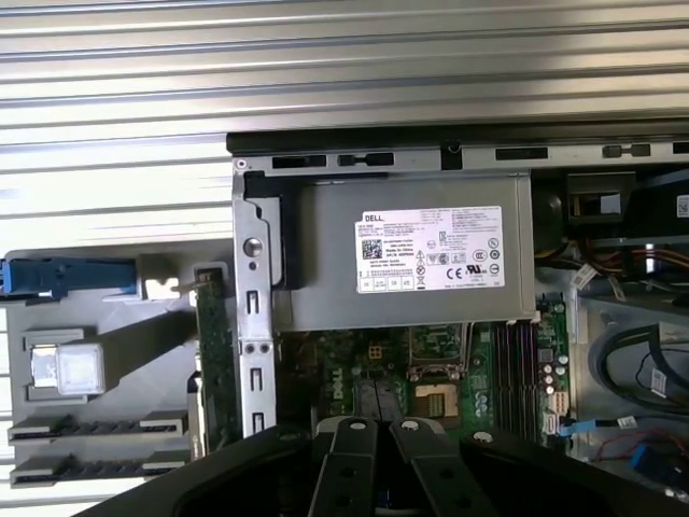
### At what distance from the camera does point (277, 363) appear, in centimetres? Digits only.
21.5

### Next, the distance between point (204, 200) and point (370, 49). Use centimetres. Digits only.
19.9

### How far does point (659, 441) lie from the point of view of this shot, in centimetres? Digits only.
37.6

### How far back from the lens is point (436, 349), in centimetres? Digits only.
36.6

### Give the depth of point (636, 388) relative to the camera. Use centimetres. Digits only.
37.7

